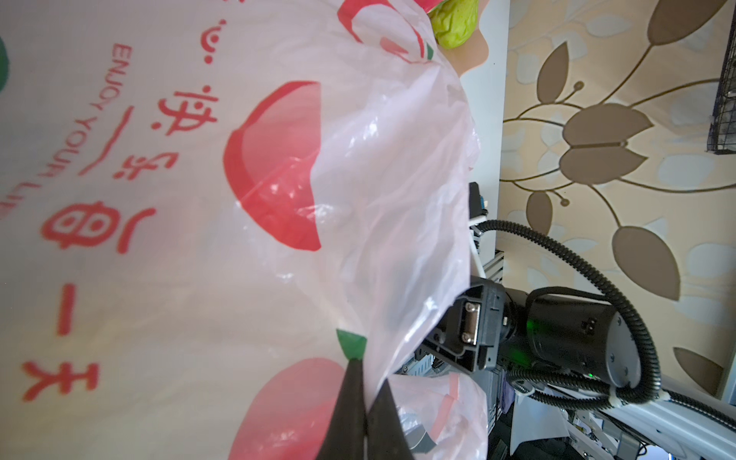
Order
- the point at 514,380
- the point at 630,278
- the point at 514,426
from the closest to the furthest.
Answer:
the point at 514,380, the point at 630,278, the point at 514,426

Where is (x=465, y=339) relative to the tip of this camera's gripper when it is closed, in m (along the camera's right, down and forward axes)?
(0.076, 0.023, 0.102)

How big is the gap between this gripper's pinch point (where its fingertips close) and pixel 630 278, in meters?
0.716

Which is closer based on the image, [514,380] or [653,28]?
[514,380]

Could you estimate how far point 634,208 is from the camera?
520 millimetres

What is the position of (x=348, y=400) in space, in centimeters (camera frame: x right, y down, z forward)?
(-0.5, 4.5, 7.4)

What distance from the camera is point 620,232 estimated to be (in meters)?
0.543

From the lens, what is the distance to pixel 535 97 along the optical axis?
2.019 feet

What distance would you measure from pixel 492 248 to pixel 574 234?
17.5 centimetres

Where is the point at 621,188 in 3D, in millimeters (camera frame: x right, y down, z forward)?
(523, -88, 531)

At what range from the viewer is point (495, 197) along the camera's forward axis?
0.638m

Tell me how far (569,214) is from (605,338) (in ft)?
1.688

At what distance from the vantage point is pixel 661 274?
0.508m

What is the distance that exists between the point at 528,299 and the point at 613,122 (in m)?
0.510

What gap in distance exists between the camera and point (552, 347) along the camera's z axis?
8.78 inches

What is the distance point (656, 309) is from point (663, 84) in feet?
1.320

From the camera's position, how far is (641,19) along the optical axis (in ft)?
1.564

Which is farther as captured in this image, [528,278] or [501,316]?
[528,278]

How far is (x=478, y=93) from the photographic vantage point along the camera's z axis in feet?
1.674

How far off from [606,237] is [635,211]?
66mm

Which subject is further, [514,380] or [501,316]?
[514,380]

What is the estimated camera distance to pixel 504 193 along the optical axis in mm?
697

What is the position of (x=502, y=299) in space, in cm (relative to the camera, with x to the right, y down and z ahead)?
(10.9, 4.8, 20.7)

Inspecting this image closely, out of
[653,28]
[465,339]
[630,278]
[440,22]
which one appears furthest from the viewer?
[630,278]

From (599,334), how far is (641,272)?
50.7cm

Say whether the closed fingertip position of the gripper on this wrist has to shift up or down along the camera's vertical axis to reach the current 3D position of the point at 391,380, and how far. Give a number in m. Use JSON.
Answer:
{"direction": "down", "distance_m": 0.052}
